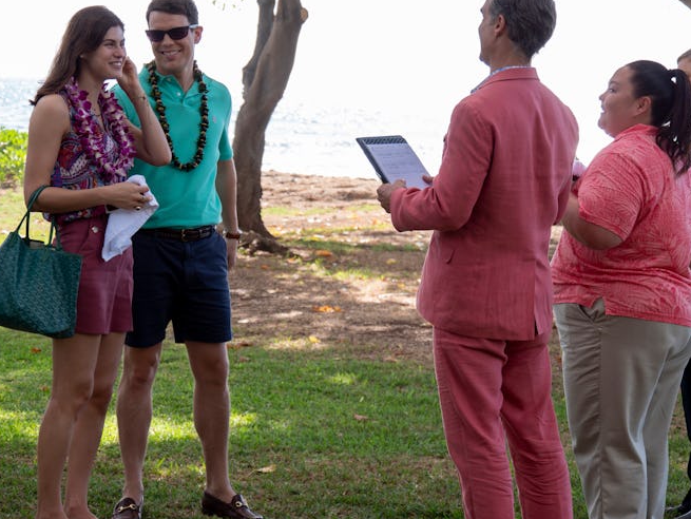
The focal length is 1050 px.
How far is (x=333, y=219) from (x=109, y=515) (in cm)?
1214

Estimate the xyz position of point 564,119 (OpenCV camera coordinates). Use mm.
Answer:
(776, -494, 3717)

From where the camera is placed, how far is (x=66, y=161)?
408cm

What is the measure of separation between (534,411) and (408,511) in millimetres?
1308

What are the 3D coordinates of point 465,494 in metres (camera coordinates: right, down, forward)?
(0.43, 0.84, 3.76)

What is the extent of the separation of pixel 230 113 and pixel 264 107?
7.82m

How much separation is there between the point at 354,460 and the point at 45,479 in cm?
197

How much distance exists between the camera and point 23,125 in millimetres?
46561

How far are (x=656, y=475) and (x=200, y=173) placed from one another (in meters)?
2.29

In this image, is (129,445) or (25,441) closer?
(129,445)

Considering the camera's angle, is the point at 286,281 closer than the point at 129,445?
No

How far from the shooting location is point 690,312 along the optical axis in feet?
13.1

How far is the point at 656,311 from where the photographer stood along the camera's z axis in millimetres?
3908

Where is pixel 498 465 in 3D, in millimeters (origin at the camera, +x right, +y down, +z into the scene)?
(537, 724, 3698)

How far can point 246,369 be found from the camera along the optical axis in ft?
25.6

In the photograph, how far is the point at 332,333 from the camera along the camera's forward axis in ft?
30.1

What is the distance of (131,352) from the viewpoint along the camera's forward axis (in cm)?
461

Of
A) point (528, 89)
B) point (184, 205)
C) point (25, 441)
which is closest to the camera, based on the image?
point (528, 89)

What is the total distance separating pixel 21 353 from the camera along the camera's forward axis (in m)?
8.07

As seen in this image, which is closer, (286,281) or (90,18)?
(90,18)

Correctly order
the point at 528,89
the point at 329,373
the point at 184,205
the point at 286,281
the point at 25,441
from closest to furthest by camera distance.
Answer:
1. the point at 528,89
2. the point at 184,205
3. the point at 25,441
4. the point at 329,373
5. the point at 286,281

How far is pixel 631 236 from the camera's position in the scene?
394 centimetres

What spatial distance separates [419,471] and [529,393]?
72.2 inches
